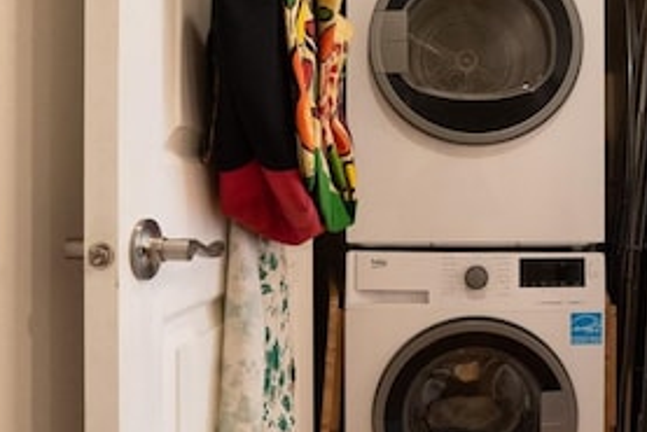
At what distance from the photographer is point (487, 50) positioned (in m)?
1.89

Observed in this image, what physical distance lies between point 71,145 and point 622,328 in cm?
162

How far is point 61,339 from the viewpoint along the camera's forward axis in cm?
92

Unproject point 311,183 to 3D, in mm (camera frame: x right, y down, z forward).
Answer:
(-12, -50, 1150)

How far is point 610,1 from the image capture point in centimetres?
240

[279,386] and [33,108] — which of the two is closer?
[33,108]

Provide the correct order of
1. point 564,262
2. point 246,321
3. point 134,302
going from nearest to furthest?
1. point 134,302
2. point 246,321
3. point 564,262

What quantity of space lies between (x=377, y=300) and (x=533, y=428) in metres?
0.49

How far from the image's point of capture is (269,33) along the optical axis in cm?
104

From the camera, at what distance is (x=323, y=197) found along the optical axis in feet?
3.88

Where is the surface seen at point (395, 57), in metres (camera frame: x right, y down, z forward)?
(0.18, -0.39, 1.83)

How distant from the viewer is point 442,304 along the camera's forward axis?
1860 millimetres

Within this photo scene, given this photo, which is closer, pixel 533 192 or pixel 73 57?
pixel 73 57

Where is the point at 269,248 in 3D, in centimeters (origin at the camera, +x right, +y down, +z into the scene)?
(-8, 5, 126)

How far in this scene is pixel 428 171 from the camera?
6.09 feet

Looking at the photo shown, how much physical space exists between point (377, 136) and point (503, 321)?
0.55 m

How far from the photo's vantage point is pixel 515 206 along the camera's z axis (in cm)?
182

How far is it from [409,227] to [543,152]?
0.38 metres

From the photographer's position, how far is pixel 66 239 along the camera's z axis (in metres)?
0.92

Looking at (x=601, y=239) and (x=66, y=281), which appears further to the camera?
(x=601, y=239)

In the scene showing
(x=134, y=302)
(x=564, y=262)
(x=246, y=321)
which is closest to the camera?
(x=134, y=302)

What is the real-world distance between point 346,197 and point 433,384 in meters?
0.78

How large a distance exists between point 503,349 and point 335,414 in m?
0.46
